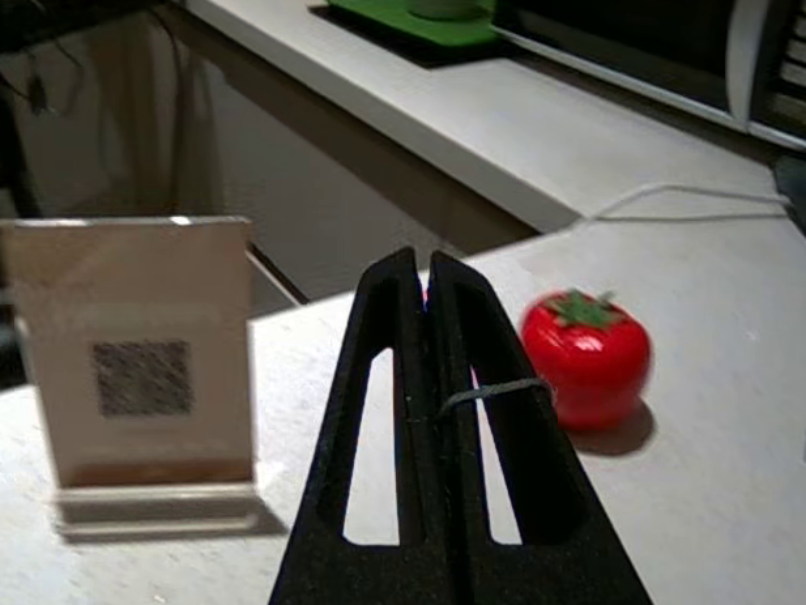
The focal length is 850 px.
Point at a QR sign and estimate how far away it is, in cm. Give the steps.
Pixel: (143, 371)
Opposite edges: (96, 380), (189, 377)
Apparent span = sqrt((189 - 96)^2 + (380 - 377)^2) = 93 px
Physical span: about 4.2 cm
Depth = focal length * physical span / apparent span = 850 * 4.2 / 93 = 38.4 cm
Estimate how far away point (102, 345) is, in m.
0.380
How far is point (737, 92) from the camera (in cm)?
77.9
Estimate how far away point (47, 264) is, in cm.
35.4
